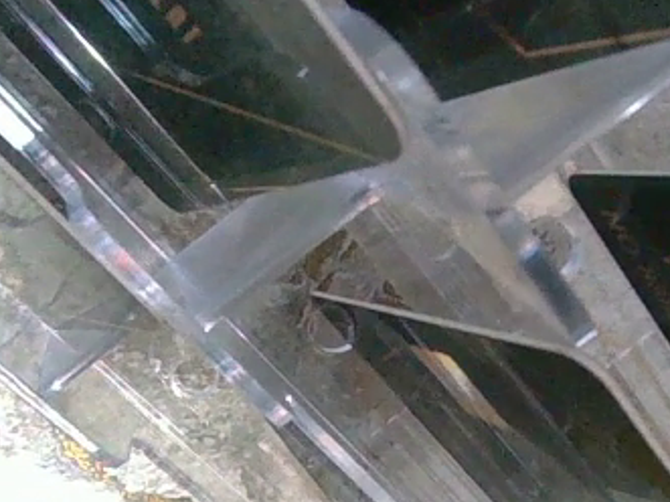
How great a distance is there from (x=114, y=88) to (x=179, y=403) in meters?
0.05

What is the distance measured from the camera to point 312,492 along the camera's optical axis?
135 millimetres

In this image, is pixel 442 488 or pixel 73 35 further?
pixel 442 488

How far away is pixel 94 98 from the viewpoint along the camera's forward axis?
0.11m

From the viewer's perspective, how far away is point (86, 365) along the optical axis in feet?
0.41

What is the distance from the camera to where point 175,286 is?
0.12 m

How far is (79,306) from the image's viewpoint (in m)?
0.12

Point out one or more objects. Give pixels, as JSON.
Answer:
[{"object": "dark card", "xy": [537, 438]}, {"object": "clear divided tray", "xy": [458, 154]}]

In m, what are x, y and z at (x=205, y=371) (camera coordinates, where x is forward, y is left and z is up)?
(0.127, 0.020, -0.019)

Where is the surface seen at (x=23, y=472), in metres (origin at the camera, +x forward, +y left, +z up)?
(0.128, 0.049, -0.035)

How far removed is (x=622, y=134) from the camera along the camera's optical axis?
0.12 m

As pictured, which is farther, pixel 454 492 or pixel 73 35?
pixel 454 492

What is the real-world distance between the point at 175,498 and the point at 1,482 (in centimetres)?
2.6

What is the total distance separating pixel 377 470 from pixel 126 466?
41mm

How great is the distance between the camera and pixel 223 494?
0.13 m

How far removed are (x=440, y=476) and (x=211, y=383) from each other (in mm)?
44

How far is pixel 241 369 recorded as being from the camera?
0.418 ft
